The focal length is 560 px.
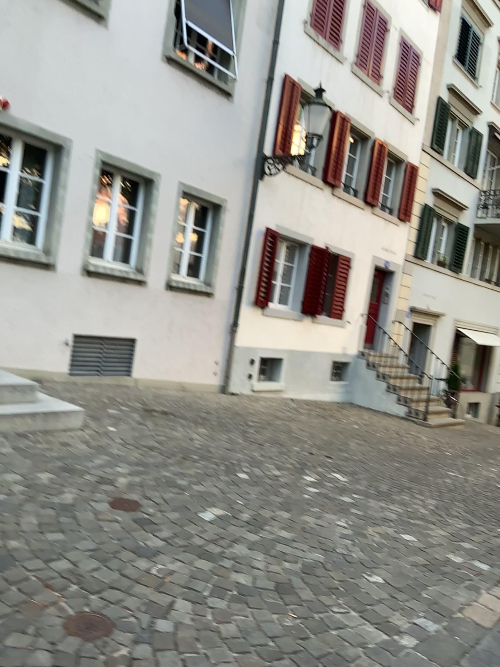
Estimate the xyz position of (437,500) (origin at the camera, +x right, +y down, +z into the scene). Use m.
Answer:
(1.64, 1.52, 4.86)

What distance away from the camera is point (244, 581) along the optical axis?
8.70ft

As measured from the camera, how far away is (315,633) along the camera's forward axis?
2.34 m

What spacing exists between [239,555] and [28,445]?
185 centimetres

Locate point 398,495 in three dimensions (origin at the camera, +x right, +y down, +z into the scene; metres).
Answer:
(1.28, 1.45, 4.78)

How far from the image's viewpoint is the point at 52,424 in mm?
4562

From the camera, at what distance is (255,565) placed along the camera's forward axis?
112 inches

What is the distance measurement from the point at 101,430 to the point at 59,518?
1951 millimetres

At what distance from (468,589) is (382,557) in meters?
0.49

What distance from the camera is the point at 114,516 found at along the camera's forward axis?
3088 mm

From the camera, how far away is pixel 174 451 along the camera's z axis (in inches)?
186

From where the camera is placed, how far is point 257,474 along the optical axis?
455 cm

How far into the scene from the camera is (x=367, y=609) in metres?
2.63

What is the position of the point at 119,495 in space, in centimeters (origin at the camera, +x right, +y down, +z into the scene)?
(-79, 103, 342)

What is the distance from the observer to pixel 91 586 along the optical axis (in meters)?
2.34
